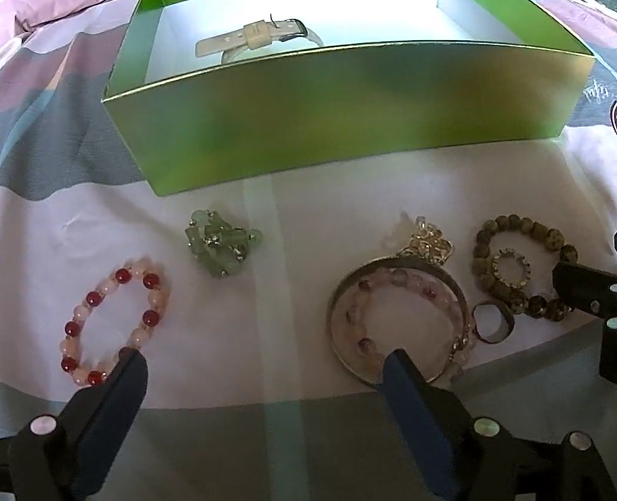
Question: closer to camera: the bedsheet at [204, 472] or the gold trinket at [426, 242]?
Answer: the bedsheet

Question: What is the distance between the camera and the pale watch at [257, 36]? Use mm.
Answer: 166 mm

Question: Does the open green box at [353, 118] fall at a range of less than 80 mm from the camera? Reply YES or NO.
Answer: NO

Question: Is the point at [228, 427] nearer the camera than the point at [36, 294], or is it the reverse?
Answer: the point at [228, 427]

